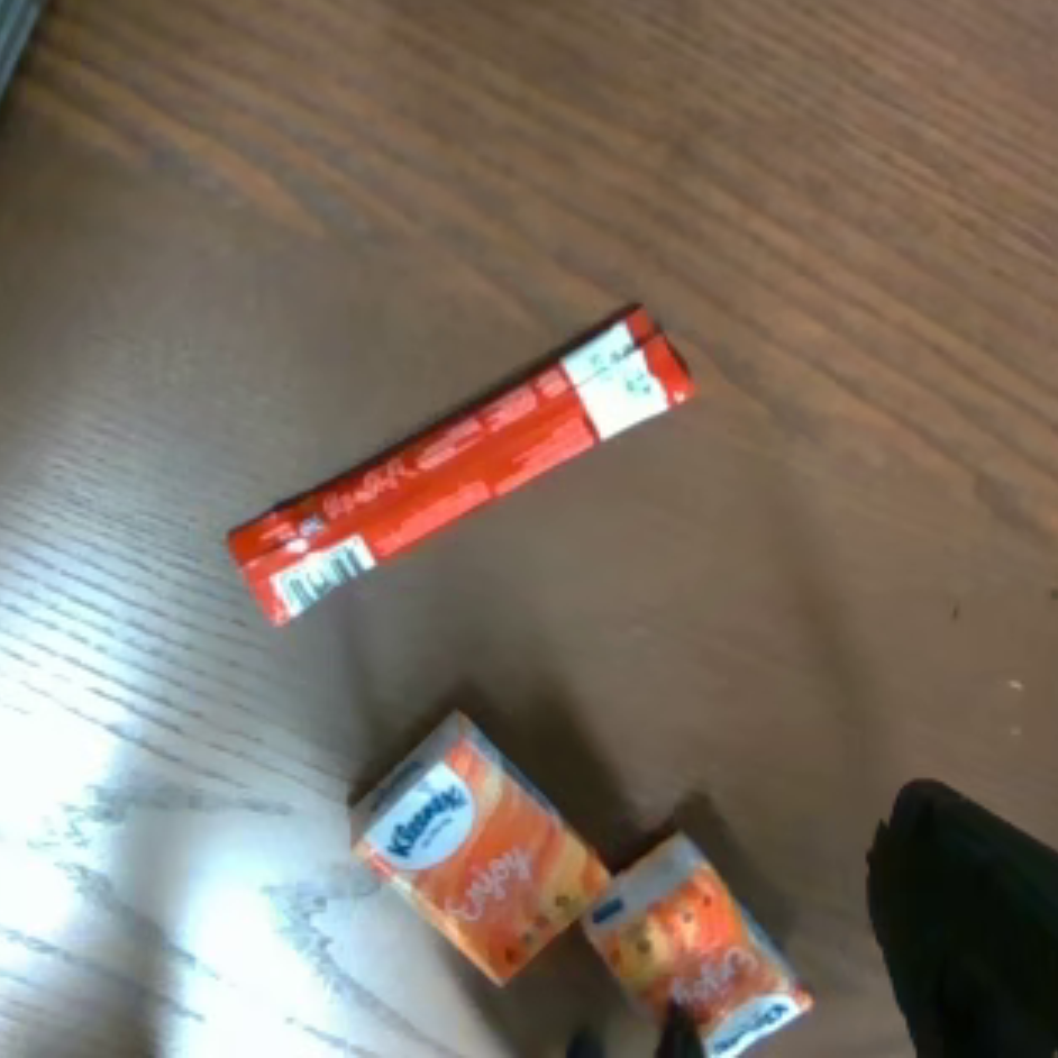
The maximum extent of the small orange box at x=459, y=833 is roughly 3.1 inches.
